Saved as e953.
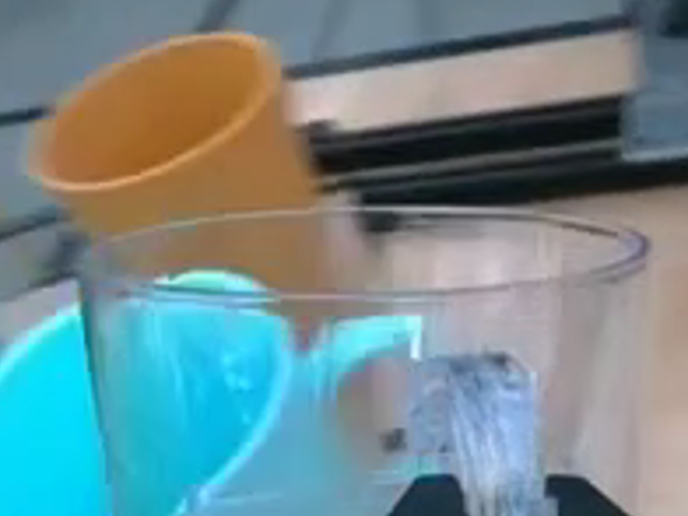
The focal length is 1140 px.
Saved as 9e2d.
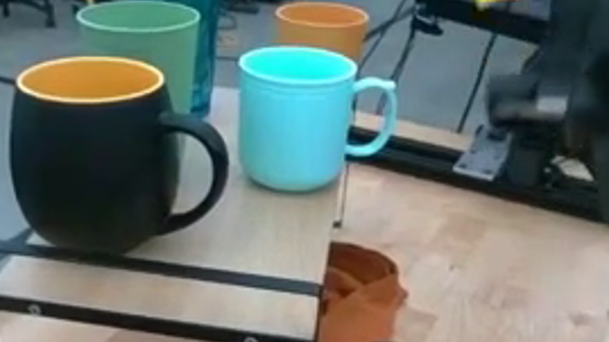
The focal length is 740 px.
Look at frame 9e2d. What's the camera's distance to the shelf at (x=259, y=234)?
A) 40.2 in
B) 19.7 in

B)

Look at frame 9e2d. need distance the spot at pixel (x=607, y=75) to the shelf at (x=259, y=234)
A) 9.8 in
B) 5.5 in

A)

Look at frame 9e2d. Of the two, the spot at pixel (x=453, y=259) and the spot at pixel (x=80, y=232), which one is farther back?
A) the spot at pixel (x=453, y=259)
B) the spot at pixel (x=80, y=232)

A)

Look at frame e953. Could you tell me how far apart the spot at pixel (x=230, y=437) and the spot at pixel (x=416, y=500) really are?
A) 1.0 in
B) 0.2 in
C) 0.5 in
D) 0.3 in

A)

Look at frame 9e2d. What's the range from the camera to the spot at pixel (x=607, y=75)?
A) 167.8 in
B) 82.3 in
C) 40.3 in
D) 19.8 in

D)

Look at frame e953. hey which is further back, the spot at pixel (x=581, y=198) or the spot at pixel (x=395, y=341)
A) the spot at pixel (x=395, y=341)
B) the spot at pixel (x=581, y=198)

B)

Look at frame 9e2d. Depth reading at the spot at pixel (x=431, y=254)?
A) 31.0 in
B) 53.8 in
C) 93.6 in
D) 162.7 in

A)

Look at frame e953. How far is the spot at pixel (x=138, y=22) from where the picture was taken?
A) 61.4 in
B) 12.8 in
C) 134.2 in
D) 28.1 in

C)

